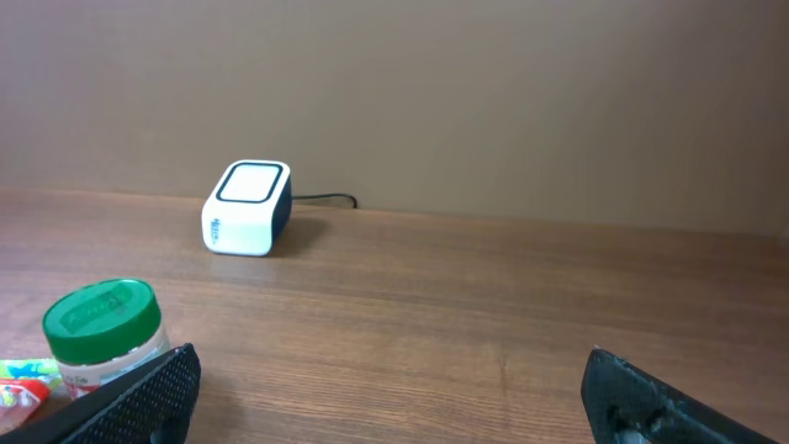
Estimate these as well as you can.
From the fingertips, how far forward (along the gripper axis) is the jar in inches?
Roughly 4.9 inches
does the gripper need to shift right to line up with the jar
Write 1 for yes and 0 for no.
0
